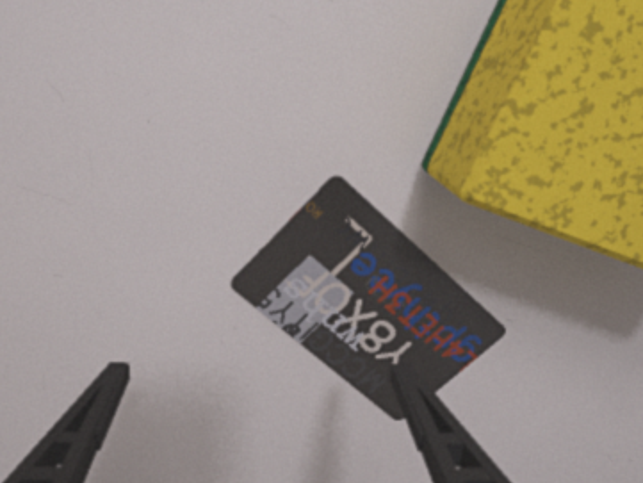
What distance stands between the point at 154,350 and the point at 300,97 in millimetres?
104

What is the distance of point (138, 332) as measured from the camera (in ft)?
0.573

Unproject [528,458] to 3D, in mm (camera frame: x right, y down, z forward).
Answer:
(80, 84, 209)

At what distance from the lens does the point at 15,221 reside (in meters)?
0.156

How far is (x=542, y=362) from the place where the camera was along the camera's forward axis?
0.193 metres

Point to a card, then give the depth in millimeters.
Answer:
(364, 296), 176 millimeters

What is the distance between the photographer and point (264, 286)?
0.563ft

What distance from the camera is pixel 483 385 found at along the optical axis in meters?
0.195

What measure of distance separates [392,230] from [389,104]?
4.1 cm

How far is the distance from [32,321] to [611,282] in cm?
20.3

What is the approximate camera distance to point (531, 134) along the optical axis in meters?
0.122

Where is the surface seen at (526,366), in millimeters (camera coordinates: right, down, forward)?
(74, 45, 193)

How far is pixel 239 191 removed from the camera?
15.9 centimetres

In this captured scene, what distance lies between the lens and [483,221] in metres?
0.171

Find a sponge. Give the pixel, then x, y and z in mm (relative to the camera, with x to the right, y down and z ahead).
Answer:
(597,122), at (64, -28, 123)

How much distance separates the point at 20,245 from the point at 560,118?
165mm
